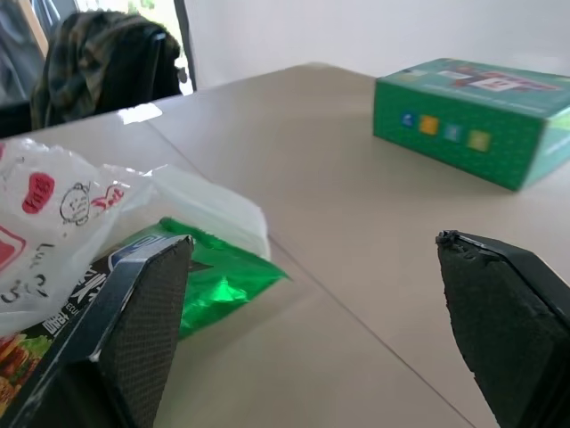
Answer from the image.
Input: Is the distance from the camera to the spot at [166, 292] greater than the distance to the spot at [513, 85]? Return JSON.
Output: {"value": false}
Input: Can you tell if the spot at [106, 287] is closer to the camera than the spot at [358, 299]? Return JSON.
Output: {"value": true}
Input: I want to know how far the spot at [116, 316] is from the camera. In centimeters, please. Return JSON.
Output: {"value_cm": 6.0}
Input: What distance separates the spot at [517, 276] from the camera in centimeters? Return JSON.
Output: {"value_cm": 6.8}
Input: how far away is the spot at [100, 190] from the camera in this shot
In centimeters, please. Return JSON.
Output: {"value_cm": 22.8}
